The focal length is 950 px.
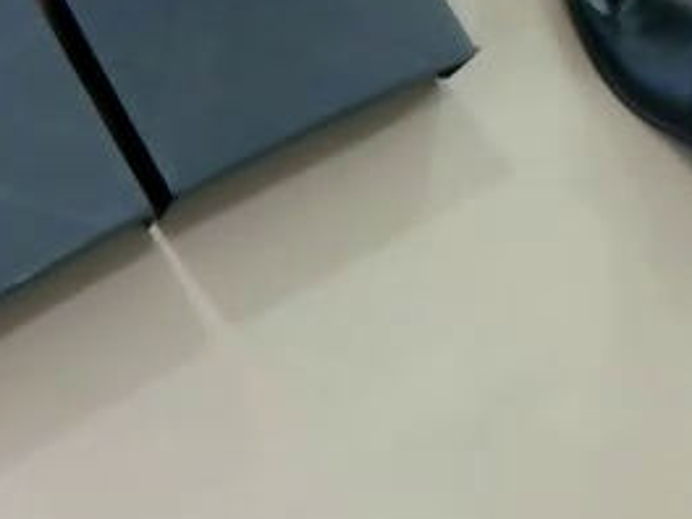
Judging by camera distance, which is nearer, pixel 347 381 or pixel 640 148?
pixel 347 381

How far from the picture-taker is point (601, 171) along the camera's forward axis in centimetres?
63.5

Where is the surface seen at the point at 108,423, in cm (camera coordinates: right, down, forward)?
(-13.4, 9.0, 51.9)

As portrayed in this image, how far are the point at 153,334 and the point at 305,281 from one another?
9.6cm

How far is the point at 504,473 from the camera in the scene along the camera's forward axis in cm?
53.7

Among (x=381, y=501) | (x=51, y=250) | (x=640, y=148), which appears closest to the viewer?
(x=51, y=250)

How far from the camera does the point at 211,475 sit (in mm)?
514

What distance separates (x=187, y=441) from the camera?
52.0cm

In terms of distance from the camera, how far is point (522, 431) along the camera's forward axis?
54.9cm

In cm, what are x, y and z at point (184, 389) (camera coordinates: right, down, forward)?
(-9.2, 7.2, 53.3)

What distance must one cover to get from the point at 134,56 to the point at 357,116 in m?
0.162

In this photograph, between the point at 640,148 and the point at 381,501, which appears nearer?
the point at 381,501

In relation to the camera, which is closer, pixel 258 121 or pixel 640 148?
pixel 258 121

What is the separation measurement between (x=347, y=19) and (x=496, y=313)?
0.201 metres

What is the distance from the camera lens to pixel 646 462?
551 millimetres

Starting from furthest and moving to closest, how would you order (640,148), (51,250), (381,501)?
1. (640,148)
2. (381,501)
3. (51,250)

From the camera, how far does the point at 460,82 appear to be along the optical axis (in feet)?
2.129

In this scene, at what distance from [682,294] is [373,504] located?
0.828ft

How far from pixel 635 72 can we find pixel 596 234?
127mm

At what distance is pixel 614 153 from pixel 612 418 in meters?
0.192

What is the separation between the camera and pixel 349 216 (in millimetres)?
594

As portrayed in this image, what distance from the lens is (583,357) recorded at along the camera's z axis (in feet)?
1.885

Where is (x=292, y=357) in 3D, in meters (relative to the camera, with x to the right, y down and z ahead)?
(-0.031, 0.056, 0.549)
